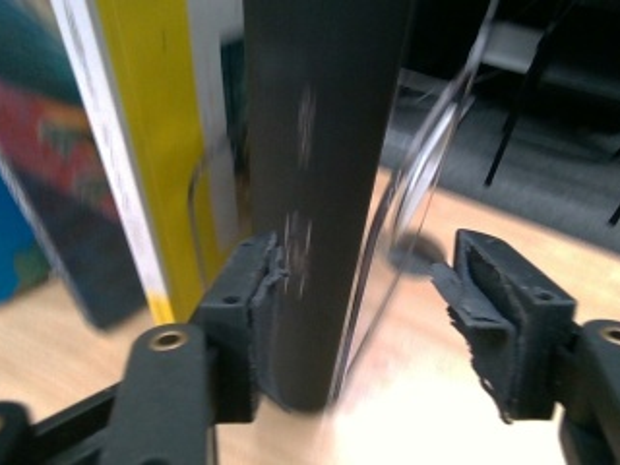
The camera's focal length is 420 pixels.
Input: Could you tell me how far apart the surface at [324, 440] and the surface at [239, 353] really are in centimeters?
Output: 16.7 centimetres
Input: Along the viewing direction, how far away is the surface at [239, 353] in centimeters?
Output: 7.2 centimetres
Input: Give me the range from the camera to the surface at [262, 413]. Use centimeters.
Output: 22.3 centimetres
Input: Of the two, the surface at [512, 299] and the surface at [39, 305], which is closest to the camera?
Output: The surface at [512, 299]
Input: Can you tell how far the surface at [378, 291] is from the camera in centimeters?
Output: 28.5 centimetres
Input: How far are the surface at [378, 291] and the surface at [39, 305] from each other in centimeters?
Output: 21.3 centimetres
